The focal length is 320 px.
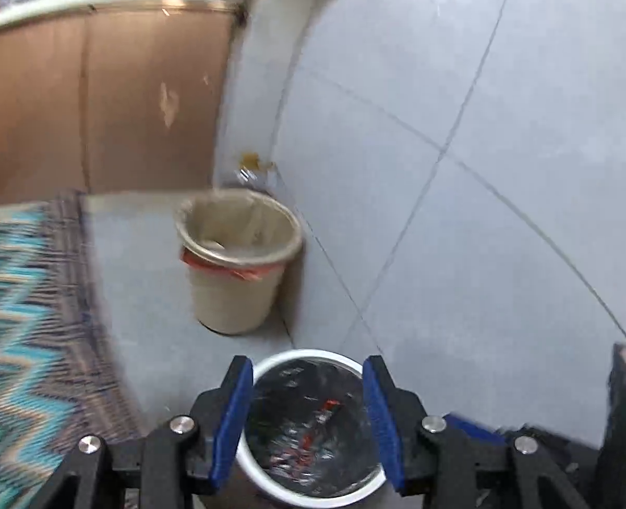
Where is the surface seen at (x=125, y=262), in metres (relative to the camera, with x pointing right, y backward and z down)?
(-0.575, -0.864, 0.015)

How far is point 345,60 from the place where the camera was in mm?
537

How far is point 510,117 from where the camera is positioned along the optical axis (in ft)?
0.864

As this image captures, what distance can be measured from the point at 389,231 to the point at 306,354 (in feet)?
0.741

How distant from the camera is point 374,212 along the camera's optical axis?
0.488 m

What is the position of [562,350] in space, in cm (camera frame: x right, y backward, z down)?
(23.3, -22.1, 8.3)

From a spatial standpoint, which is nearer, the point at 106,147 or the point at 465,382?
the point at 465,382

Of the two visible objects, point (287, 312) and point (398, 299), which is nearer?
point (398, 299)

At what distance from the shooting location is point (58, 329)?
0.182 metres

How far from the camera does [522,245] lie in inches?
10.49

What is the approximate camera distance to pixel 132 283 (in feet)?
2.658

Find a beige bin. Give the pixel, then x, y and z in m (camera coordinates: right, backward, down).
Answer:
[237, 262], at (-0.140, -0.584, 0.015)

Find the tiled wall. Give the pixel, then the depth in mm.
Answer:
(495, 111), 279 mm

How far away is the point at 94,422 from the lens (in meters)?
0.144

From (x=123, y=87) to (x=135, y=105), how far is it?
0.074 metres

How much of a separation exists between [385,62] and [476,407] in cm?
50.5

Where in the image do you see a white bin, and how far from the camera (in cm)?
[313,429], 51.1 cm

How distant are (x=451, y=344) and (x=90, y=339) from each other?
37.5cm

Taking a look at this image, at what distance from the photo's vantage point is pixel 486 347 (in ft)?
1.002
